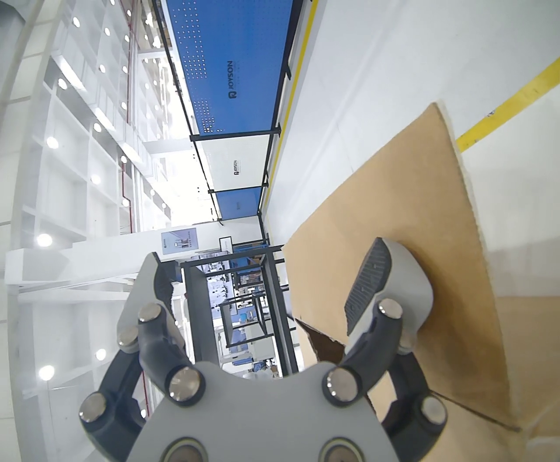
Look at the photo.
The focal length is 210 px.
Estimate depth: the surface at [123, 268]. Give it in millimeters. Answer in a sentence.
Looking through the camera, the surface at [123, 268] is about 3521 millimeters away.

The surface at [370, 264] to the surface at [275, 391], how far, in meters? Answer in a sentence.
The 3D distance between the surface at [370, 264] and the surface at [275, 391] comes to 0.064 meters.

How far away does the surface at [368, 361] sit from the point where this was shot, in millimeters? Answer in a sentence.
From the lens, the surface at [368, 361] is about 64 millimeters away.

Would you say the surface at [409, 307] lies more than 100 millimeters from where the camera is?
No.

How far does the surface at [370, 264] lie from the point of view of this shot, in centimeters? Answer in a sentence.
Along the camera's viewing axis, the surface at [370, 264] is 9.7 centimeters out.

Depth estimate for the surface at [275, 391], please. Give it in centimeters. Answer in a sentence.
The surface at [275, 391] sits 6.1 centimeters from the camera.

